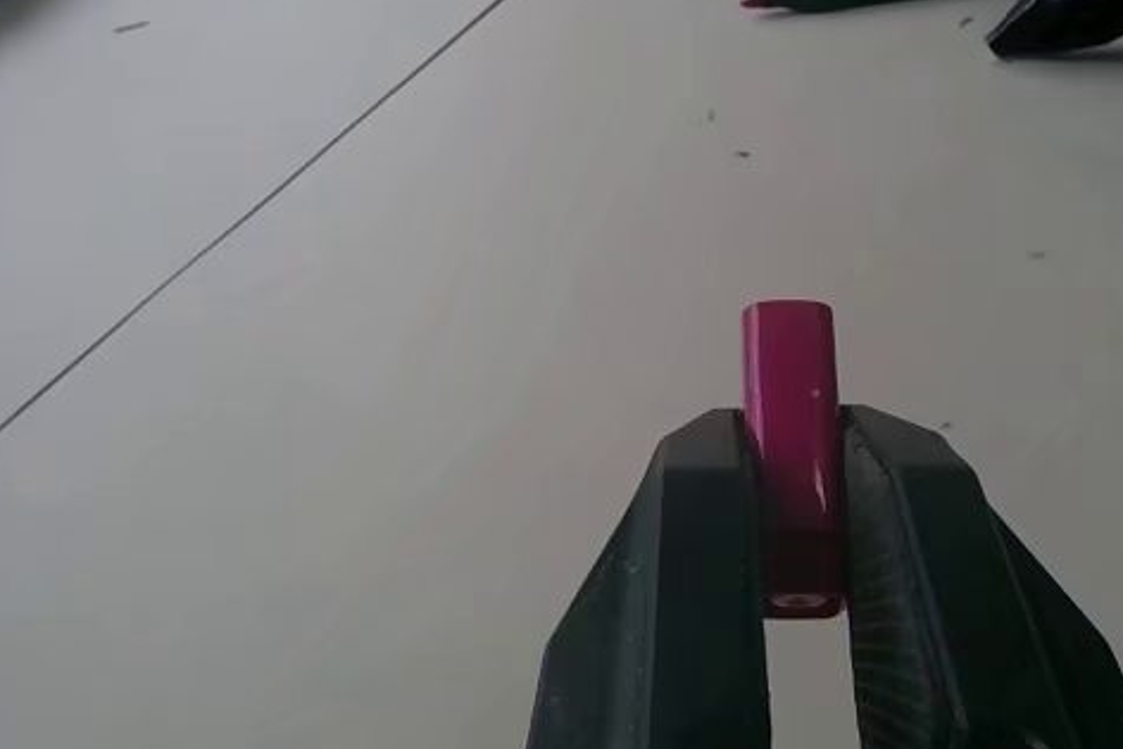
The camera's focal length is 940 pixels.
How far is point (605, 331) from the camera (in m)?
0.197
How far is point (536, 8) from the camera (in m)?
0.284
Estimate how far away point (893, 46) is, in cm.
24.6
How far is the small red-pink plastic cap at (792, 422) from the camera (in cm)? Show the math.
Actual size ≈ 3.3 cm
Edges: (782, 301), (810, 616)
Size in pixels = √((810 − 782)² + (616 − 301)²) = 316 px
Distance = focal length × actual size / size in pixels = 940 × 3.3 / 316 = 9.8 cm
